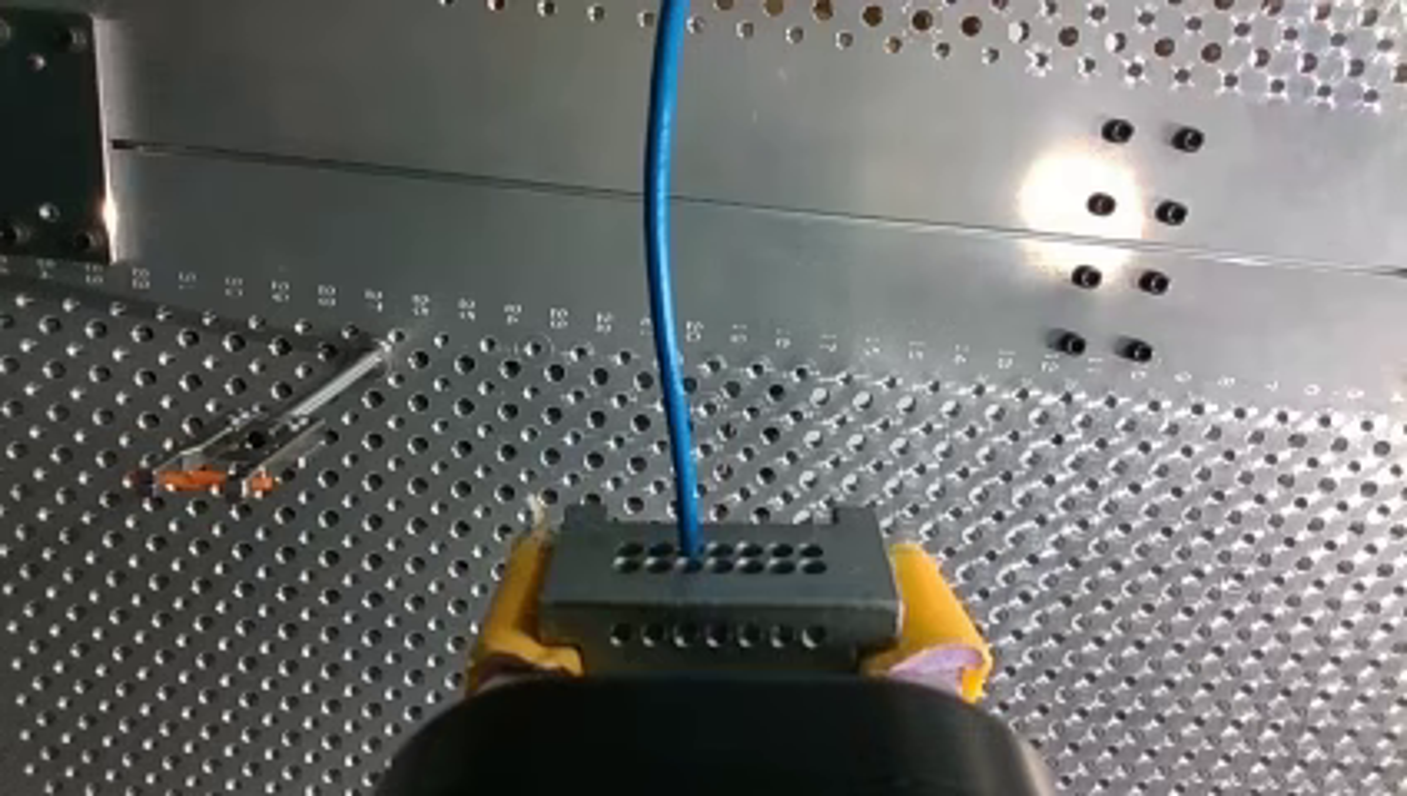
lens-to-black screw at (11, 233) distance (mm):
420
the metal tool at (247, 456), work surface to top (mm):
163
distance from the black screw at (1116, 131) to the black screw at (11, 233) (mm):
462
